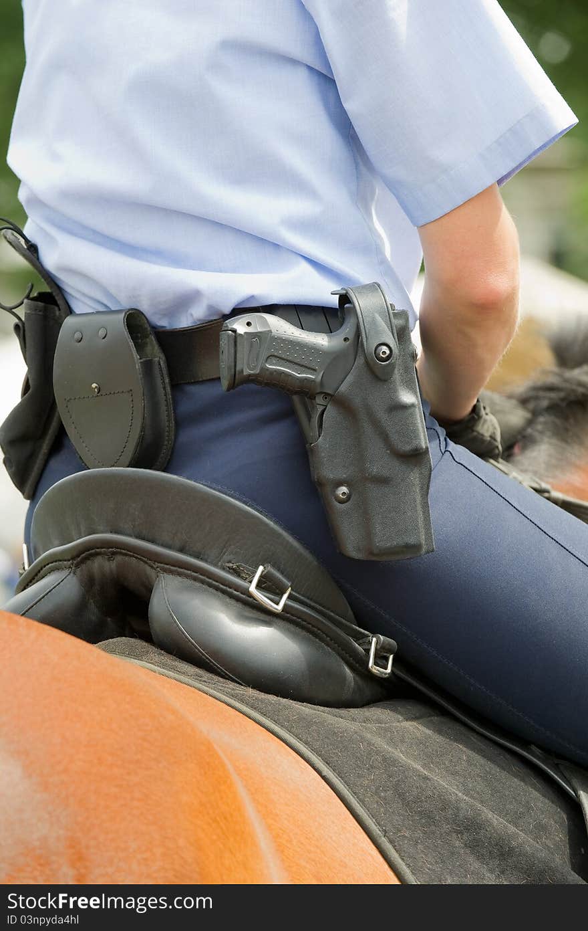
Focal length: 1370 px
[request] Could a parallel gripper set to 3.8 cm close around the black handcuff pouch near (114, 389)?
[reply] No
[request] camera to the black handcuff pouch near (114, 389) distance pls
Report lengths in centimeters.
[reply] 108.0 cm
